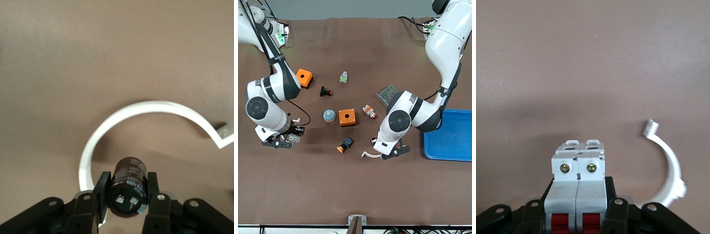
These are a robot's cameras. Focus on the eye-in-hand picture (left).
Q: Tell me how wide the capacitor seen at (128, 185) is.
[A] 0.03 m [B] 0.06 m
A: [A] 0.03 m
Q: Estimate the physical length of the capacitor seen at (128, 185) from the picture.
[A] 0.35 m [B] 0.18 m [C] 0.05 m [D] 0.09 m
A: [C] 0.05 m
